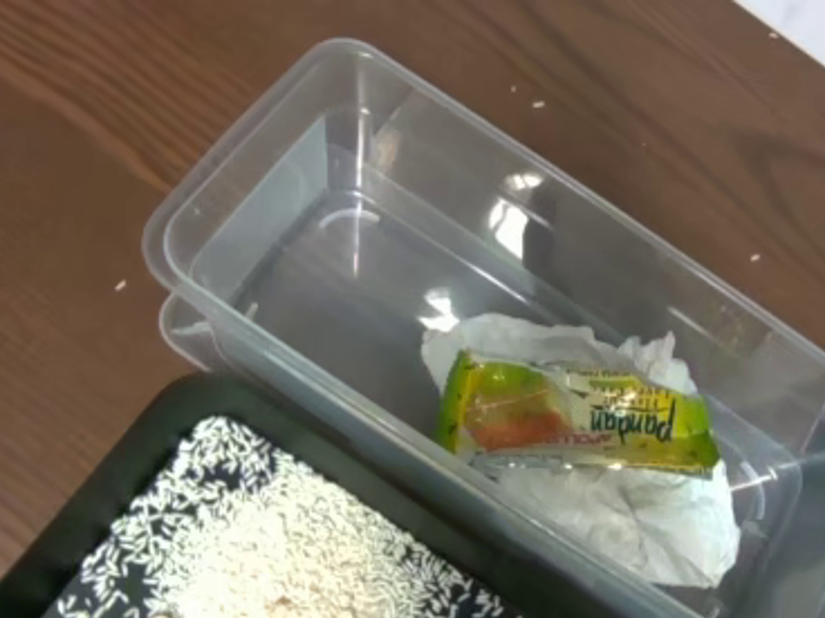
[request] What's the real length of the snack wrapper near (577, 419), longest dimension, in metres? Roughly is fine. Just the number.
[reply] 0.13
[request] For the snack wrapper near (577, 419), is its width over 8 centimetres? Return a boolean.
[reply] false
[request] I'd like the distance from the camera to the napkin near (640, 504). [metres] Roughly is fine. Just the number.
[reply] 0.35
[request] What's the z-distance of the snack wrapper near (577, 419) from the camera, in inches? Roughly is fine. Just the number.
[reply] 14
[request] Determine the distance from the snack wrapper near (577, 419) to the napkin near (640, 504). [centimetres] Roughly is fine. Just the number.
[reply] 5
